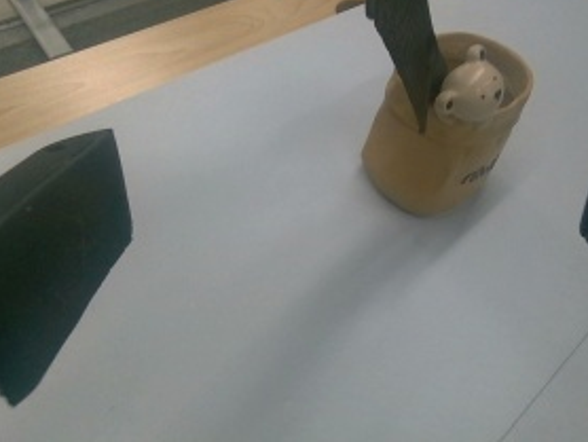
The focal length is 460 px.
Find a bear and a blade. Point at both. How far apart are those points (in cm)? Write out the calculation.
Bear: pixel (468, 91), depth ≈ 20.0 cm
Blade: pixel (402, 20), depth ≈ 14.8 cm
Offset in the image plane ≈ 3.9 cm
Depth offset = 20.0 - 14.8 = 5.2 cm
Distance = sqrt(offset in the image plane^2 + depth offset^2) = sqrt(3.9^2 + 5.2^2) = 6.5 cm
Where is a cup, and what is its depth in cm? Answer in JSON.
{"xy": [445, 151], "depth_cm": 23.3}
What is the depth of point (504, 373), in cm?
22.2
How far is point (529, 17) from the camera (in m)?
0.429
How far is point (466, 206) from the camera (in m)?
0.284
